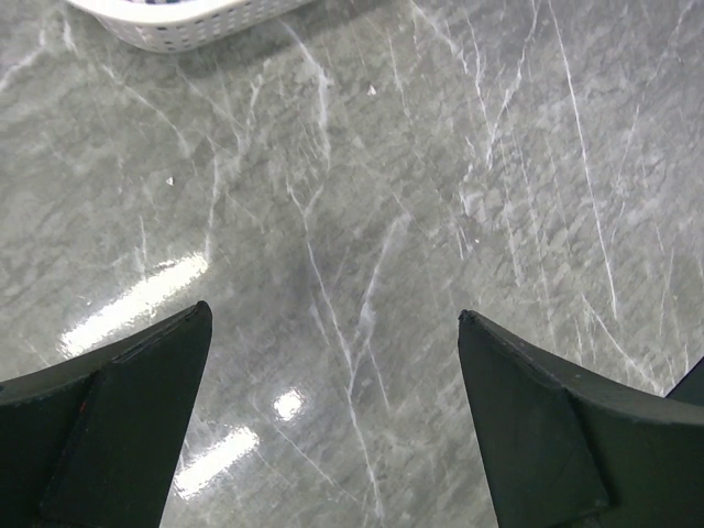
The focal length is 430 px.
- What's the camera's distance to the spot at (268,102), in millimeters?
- ~337 millimeters
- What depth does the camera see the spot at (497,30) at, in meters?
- ~0.400 meters
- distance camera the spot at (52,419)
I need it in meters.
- ~0.071 meters
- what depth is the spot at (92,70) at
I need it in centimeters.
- ~30.2 centimeters
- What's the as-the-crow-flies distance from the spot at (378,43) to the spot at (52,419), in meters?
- ~0.372 meters
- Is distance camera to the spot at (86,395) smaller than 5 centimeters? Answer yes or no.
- no
